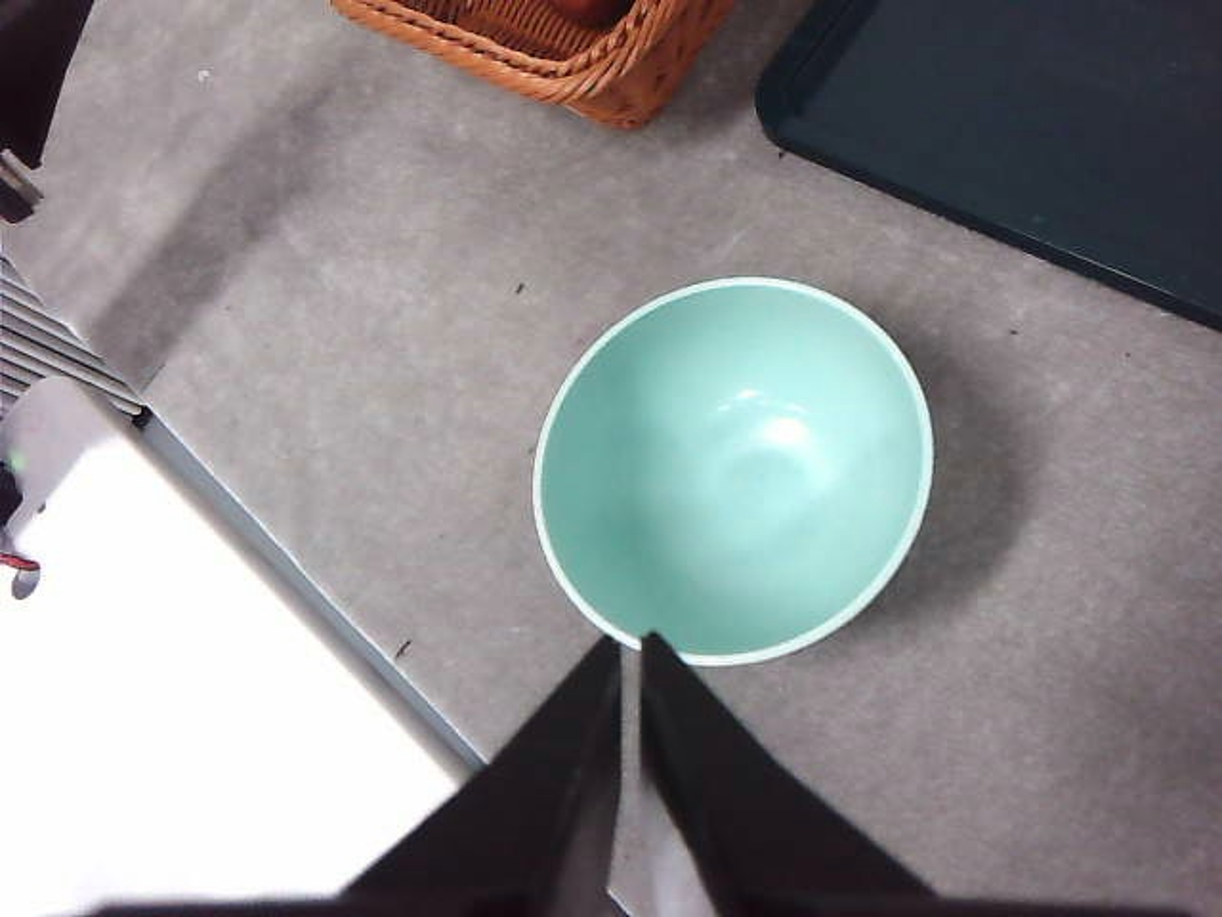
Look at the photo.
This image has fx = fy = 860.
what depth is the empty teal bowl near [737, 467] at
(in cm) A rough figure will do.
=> Approximately 30 cm.
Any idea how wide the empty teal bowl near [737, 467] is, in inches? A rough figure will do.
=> I'd put it at 5 in.
